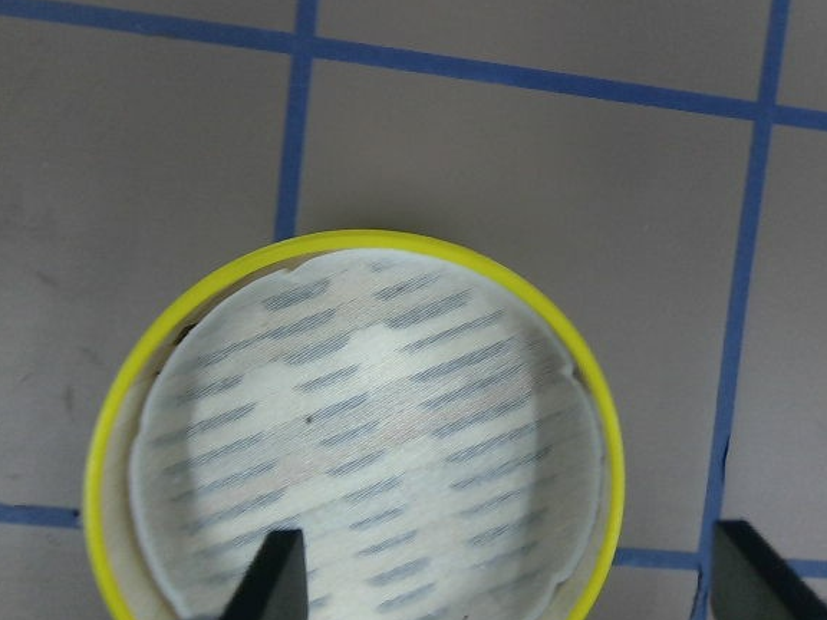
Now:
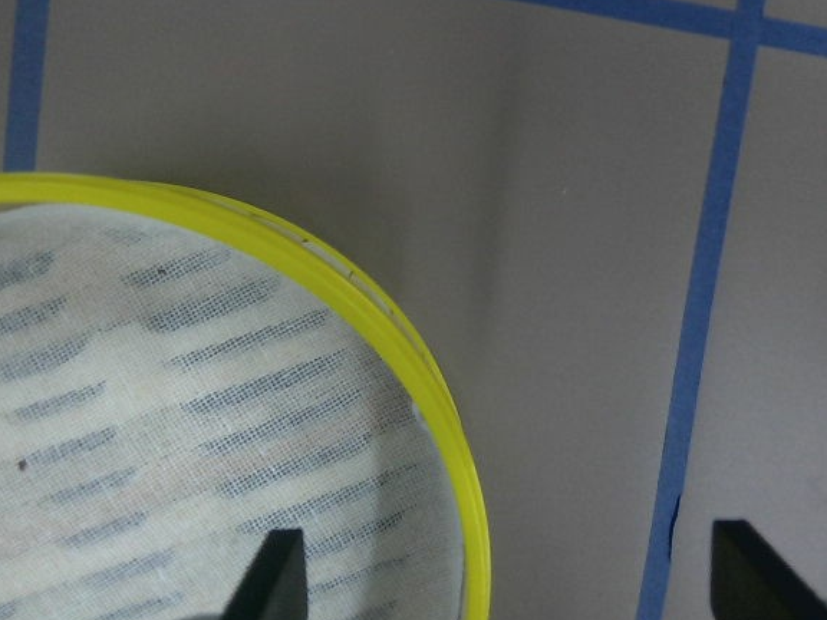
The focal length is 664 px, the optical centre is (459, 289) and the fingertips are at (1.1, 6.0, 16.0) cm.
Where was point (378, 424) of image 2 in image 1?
[536, 385]
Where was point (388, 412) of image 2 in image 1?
[543, 377]
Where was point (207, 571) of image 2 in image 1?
[426, 489]
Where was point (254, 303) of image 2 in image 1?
[458, 307]
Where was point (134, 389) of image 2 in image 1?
[380, 367]
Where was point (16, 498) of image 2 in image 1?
[305, 442]
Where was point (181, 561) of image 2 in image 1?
[409, 483]
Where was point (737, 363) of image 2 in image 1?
[764, 343]
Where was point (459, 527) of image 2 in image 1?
[598, 447]
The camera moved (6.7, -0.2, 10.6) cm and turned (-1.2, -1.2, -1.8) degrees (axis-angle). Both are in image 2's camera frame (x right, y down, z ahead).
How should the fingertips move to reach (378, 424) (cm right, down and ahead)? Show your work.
In image 1: (536, 385)
Lens distortion: small
Without the rotation = (536, 385) rotated by (1.2, 1.2, 1.8) degrees = (547, 374)
Disparity in x = 547 - 378 = 169 px
Pixels from centre = 547 - 459 = 88 px
Depth = (focal length * move right - pixels from centre * move ahead) / disparity = (664 * 6.7 - 88 * 10.6) / 169 = (4448.8 - 932.8) / 169 = 3516 / 169 = 20.8 cm
Right of the camera = (x - centre x) * depth / focal length = (378 - 459) * 20.8 / 664 = -2.5 cm
Down from the camera = (y - centre y) * depth / focal length = (424 - 289) * 20.8 / 664 = 4.2 cm
From the fingertips = (right, down, depth) - fingertips = (-2.5, 4.2, 20.8) - (1.1, 6.0, 16.0) = (-3.6, -1.8, 4.8) cm
Between the fingers? no
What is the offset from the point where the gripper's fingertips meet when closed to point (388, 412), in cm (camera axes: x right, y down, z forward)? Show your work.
In image 1: (543, 377)
Lens distortion: small
Without the rotation = (543, 377) rotated by (1.2, 1.2, 1.8) degrees = (554, 366)
Disparity in x = 554 - 388 = 166 px
Pixels from centre = 554 - 459 = 95 px
Depth = (focal length * move right - pixels from centre * move ahead) / disparity = (664 * 6.7 - 95 * 10.6) / 166 = (4448.8 - 1007) / 166 = 3441.8 / 166 = 20.7 cm
Right of the camera = (x - centre x) * depth / focal length = (388 - 459) * 20.7 / 664 = -2.2 cm
Down from the camera = (y - centre y) * depth / focal length = (412 - 289) * 20.7 / 664 = 3.8 cm
From the fingertips = (right, down, depth) - fingertips = (-2.2, 3.8, 20.7) - (1.1, 6.0, 16.0) = (-3.3, -2.2, 4.7) cm
Between the fingers? no
